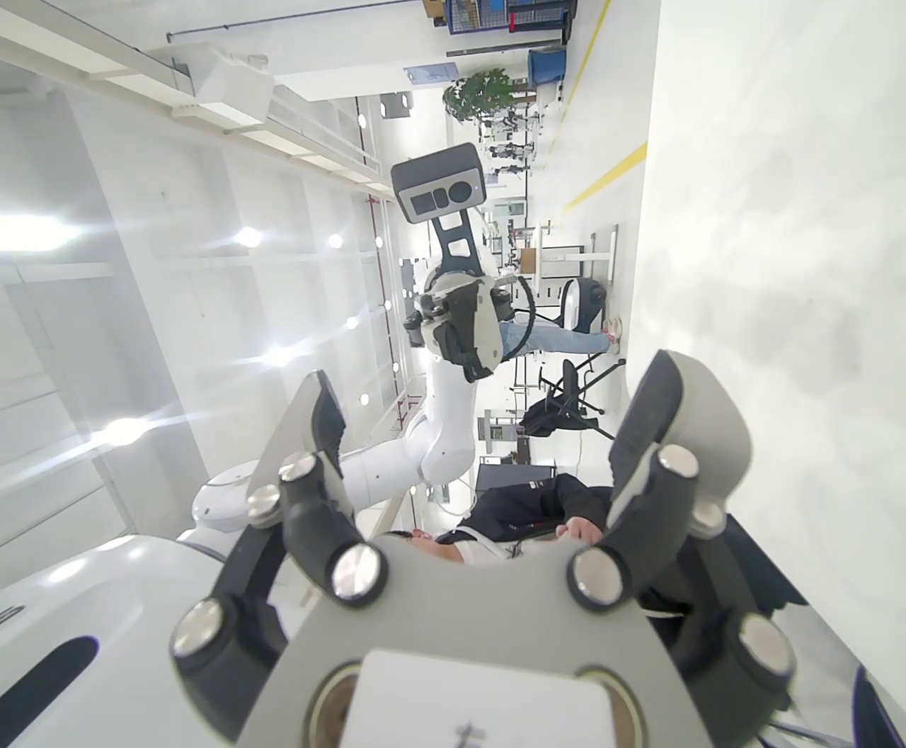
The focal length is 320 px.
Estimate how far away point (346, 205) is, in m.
5.91
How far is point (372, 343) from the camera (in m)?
6.29
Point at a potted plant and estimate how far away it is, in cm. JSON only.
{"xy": [479, 94], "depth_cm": 466.5}
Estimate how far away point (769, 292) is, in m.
0.23
